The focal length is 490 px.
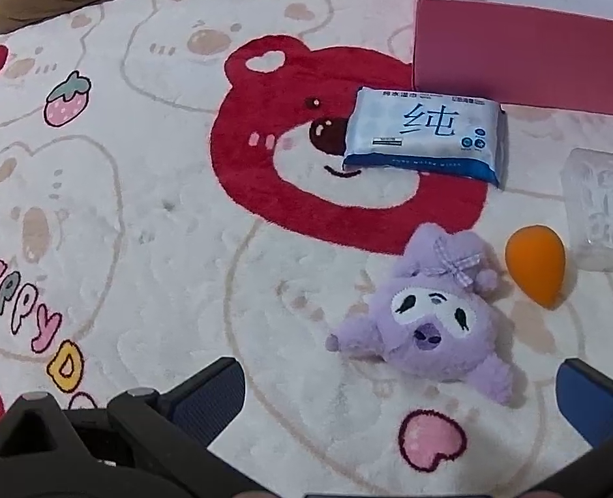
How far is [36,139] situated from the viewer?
1.426 ft

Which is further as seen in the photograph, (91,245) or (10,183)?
(10,183)

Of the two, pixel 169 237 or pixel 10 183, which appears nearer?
pixel 169 237

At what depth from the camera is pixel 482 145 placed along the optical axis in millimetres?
329

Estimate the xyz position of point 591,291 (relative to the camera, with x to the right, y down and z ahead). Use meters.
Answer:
(0.192, 0.030, 0.290)

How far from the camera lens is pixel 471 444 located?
25.0 centimetres

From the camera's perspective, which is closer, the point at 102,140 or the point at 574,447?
the point at 574,447

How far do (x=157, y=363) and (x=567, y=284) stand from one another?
0.28 metres

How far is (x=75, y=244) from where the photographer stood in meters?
0.36

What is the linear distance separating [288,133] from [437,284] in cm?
18.3

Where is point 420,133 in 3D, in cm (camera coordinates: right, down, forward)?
(8.2, -8.5, 34.3)

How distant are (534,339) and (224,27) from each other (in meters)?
0.42

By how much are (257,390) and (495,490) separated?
0.15m

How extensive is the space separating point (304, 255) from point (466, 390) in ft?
0.45

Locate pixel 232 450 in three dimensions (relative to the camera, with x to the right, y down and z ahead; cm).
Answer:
(-4.7, 11.6, 26.6)

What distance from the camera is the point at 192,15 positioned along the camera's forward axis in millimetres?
486

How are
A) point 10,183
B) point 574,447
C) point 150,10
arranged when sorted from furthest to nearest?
point 150,10
point 10,183
point 574,447

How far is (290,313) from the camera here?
309 millimetres

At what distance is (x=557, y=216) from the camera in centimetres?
32.3

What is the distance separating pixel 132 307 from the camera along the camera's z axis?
0.33m

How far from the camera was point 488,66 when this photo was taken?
342mm

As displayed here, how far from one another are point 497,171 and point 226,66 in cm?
26.8

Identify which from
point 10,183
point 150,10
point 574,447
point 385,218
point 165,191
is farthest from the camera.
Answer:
point 150,10
